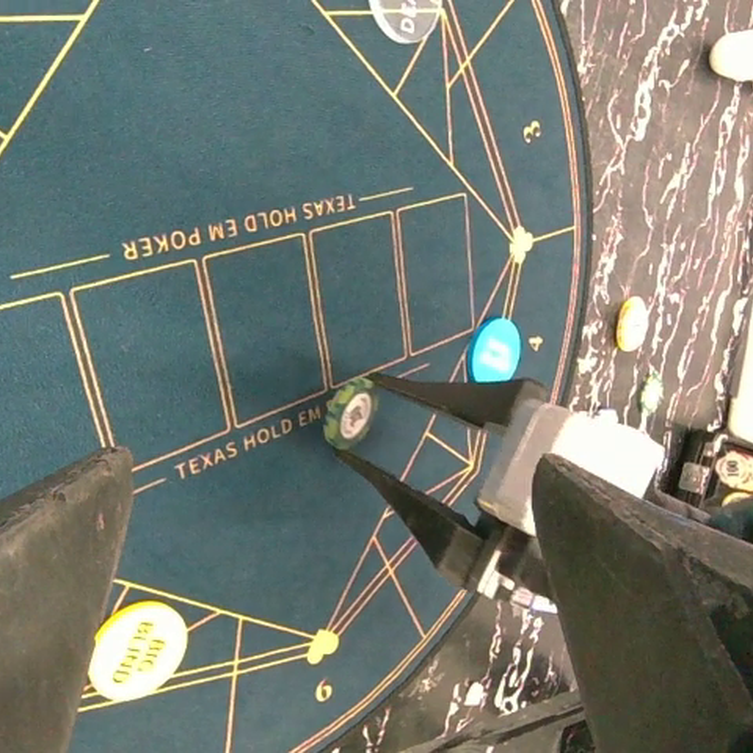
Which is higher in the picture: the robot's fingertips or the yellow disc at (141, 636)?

the robot's fingertips

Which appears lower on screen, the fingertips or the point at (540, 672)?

the point at (540, 672)

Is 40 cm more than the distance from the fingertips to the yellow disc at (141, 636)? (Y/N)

Y

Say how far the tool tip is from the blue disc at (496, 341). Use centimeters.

approximately 33.4 cm

